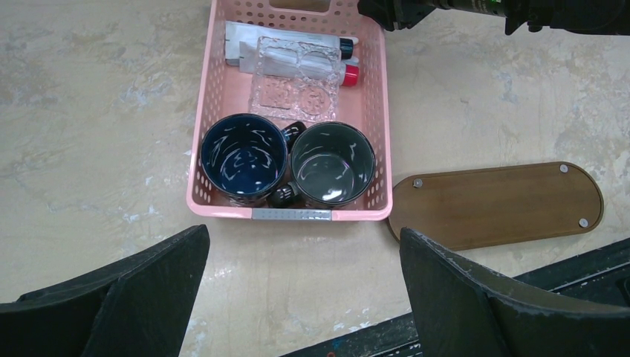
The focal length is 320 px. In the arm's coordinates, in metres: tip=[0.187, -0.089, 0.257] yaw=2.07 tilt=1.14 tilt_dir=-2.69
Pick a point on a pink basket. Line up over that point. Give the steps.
Pink basket: at (226, 83)
Going straight down, the gripper lands at: (290, 261)
Error right in the picture ≈ -0.097 m
Error up in the picture ≈ 0.236 m
Picture right, in the arm's axes = (cos(yaw), sin(yaw)) = (cos(2.07), sin(2.07)) = (-0.479, 0.878)
Picture up, in the arm's axes = (-sin(yaw), cos(yaw)) = (-0.878, -0.479)
Move = error right × picture right + error up × picture up = -0.097 × (-0.479, 0.878) + 0.236 × (-0.878, -0.479) = (-0.161, -0.198) m
Target = tip + move = (0.187, -0.089) + (-0.161, -0.198) = (0.026, -0.287) m
Length of the move = √((-0.161)² + (-0.198)²) = 0.255 m
Lined up before the move (within 0.02 m)? 0.255 ≥ 0.02, so no
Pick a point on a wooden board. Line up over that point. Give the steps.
Wooden board: at (486, 207)
Going straight down, the gripper lands at: (290, 261)
Error right in the picture ≈ 0.250 m
Error up in the picture ≈ 0.069 m
Picture right, in the arm's axes = (cos(yaw), sin(yaw)) = (cos(2.07), sin(2.07)) = (-0.479, 0.878)
Picture up, in the arm's axes = (-sin(yaw), cos(yaw)) = (-0.878, -0.479)
Move = error right × picture right + error up × picture up = 0.250 × (-0.479, 0.878) + 0.069 × (-0.878, -0.479) = (-0.180, 0.186) m
Target = tip + move = (0.187, -0.089) + (-0.180, 0.186) = (0.007, 0.097) m
Length of the move = √((-0.180)² + 0.186²) = 0.259 m
Lined up before the move (within 0.02 m)? 0.259 ≥ 0.02, so no
